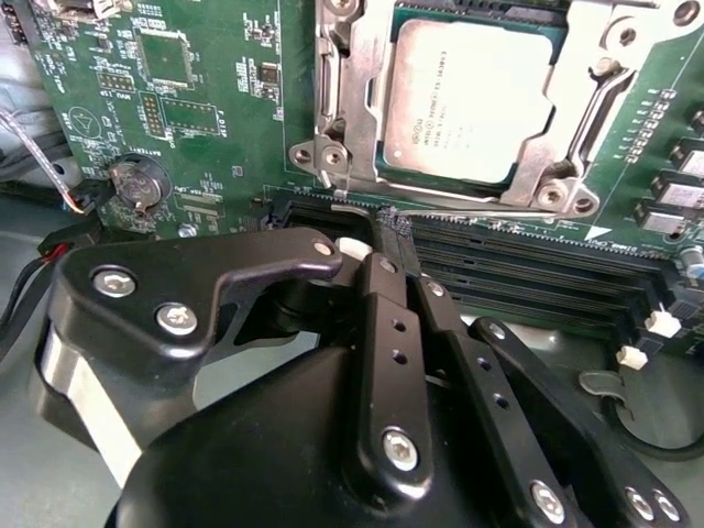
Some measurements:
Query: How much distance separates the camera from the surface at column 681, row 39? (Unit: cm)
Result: Its depth is about 10.5 centimeters.
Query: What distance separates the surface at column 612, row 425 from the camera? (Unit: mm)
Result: 158 millimeters, roughly.
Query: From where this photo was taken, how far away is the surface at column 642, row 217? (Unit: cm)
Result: Around 13.4 centimeters.
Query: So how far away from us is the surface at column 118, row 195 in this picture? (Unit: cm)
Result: It's 18.3 centimeters away.
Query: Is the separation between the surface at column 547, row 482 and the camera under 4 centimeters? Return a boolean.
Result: false
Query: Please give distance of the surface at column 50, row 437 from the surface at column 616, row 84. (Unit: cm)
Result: About 19.8 centimeters apart.
